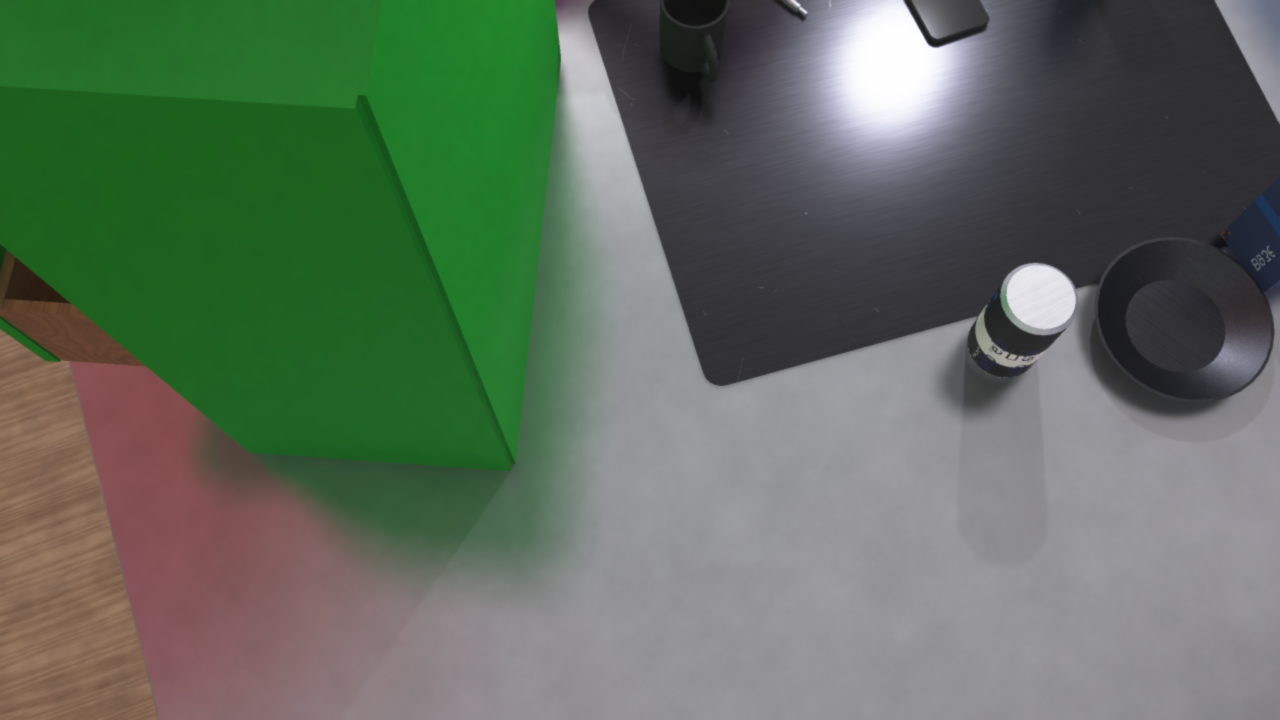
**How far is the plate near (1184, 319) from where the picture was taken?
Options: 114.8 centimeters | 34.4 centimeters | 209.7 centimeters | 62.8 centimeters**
114.8 centimeters

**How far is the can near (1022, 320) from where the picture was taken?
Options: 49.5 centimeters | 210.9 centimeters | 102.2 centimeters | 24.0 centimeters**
102.2 centimeters

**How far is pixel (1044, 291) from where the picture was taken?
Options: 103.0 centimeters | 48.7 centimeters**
103.0 centimeters

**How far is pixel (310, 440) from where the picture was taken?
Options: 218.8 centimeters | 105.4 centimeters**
105.4 centimeters

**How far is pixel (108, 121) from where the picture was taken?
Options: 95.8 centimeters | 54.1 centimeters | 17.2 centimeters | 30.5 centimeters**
54.1 centimeters

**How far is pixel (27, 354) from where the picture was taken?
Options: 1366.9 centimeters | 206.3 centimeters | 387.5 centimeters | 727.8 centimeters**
206.3 centimeters

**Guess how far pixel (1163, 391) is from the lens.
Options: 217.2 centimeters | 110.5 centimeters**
110.5 centimeters

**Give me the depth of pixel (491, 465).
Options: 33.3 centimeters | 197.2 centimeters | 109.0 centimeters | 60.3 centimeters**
109.0 centimeters

